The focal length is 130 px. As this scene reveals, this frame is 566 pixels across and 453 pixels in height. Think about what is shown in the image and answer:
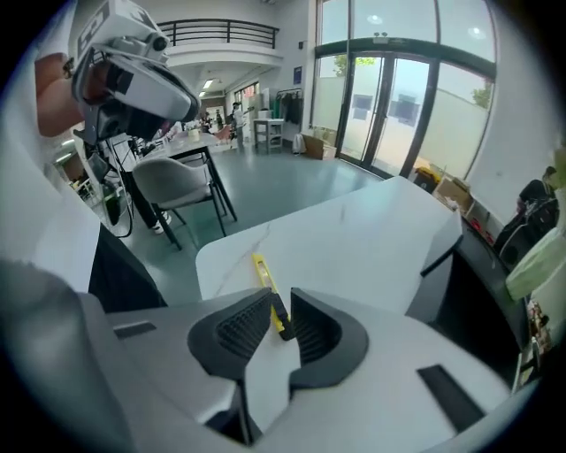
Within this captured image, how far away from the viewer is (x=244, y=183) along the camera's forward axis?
1.943 metres

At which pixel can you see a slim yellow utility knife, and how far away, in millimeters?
[263,274], 149 millimeters

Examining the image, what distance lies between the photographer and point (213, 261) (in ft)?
0.517

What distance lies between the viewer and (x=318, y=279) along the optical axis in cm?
14.7

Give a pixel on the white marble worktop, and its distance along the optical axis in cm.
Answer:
(354,238), 19.4 cm

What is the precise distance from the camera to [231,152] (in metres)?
3.175

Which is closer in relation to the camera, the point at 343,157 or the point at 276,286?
the point at 276,286

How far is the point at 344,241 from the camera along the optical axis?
18.9 cm

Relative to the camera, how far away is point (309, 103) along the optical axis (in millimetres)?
2650

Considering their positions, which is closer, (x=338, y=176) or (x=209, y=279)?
(x=209, y=279)

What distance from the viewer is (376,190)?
31.3cm

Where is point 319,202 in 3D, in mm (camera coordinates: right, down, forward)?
(470, -270, 1647)

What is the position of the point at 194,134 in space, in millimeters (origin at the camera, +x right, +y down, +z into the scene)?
(-987, -995, 1153)

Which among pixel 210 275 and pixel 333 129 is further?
pixel 333 129

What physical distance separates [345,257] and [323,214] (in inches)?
3.53

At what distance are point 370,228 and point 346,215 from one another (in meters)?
0.051

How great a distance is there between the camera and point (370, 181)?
7.117 feet

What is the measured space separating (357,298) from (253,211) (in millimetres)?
1445

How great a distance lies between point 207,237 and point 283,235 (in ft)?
3.946
